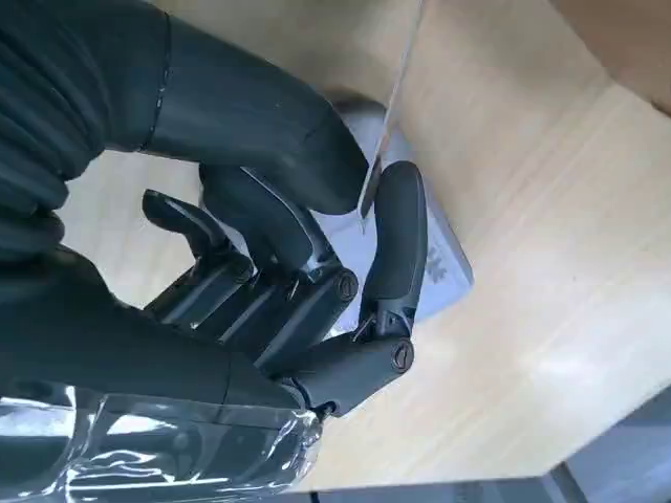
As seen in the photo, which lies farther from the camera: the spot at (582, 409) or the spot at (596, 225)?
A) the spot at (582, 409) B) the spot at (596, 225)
A
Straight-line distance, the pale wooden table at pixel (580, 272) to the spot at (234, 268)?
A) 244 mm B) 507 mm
A
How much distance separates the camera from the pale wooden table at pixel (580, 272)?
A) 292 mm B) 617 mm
A
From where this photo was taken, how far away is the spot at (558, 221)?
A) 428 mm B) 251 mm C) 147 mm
B
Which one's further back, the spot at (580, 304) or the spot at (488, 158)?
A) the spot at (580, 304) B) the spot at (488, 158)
A
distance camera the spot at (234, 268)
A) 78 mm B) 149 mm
B
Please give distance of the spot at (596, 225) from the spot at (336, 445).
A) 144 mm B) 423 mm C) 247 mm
C
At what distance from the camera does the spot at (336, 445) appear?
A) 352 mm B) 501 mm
A
